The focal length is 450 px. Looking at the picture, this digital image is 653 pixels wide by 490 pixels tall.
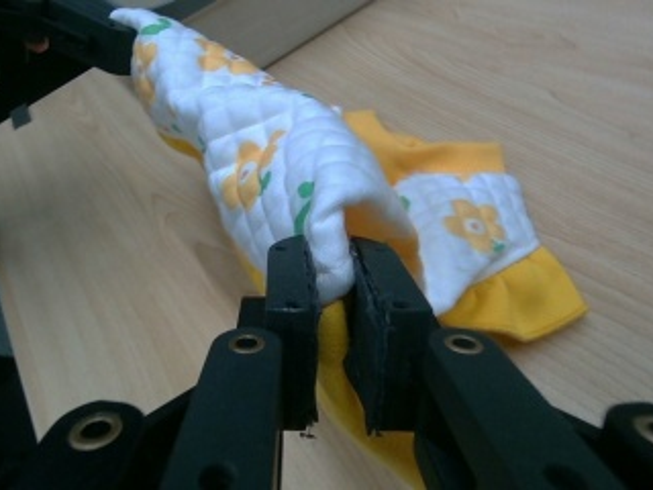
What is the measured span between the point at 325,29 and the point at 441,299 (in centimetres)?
32.5

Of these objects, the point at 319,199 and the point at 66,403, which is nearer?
the point at 319,199

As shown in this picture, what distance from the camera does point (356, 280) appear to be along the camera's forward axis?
0.097 meters

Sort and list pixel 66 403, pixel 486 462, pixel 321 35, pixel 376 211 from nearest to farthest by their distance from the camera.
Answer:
pixel 486 462 → pixel 376 211 → pixel 66 403 → pixel 321 35

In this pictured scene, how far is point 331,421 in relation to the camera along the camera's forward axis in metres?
0.192

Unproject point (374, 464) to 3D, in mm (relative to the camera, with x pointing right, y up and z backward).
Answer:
(19, -88, -179)

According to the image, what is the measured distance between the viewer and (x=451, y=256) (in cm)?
18.2

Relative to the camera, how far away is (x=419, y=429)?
78mm

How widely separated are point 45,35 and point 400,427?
8.70 inches

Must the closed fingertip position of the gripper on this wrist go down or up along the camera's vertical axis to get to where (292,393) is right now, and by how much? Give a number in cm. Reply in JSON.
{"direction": "down", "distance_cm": 2.0}

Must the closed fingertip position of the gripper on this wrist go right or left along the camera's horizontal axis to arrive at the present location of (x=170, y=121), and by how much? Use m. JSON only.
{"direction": "left", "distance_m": 0.064}

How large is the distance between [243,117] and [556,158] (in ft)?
0.608

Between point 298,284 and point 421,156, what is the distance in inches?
6.59

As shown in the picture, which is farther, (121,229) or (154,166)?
(154,166)

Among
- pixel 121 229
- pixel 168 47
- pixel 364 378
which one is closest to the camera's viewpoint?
pixel 364 378

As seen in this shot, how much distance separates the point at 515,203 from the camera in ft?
0.719

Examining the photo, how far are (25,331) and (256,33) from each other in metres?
0.283

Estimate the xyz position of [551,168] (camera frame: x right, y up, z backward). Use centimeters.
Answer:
(12.3, 4.2, -25.4)

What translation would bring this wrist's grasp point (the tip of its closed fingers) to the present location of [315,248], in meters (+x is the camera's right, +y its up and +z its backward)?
(-0.002, 0.006, 0.014)

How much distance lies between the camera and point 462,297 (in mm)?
192

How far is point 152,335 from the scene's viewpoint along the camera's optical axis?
0.787ft

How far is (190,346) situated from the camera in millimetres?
230

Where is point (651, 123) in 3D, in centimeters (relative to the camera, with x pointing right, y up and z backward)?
(17.9, 6.7, -25.9)

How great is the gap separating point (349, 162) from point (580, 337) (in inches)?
5.49

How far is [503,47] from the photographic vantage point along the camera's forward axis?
334 millimetres

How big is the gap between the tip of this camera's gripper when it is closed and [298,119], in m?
0.059

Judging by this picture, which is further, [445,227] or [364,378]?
[445,227]
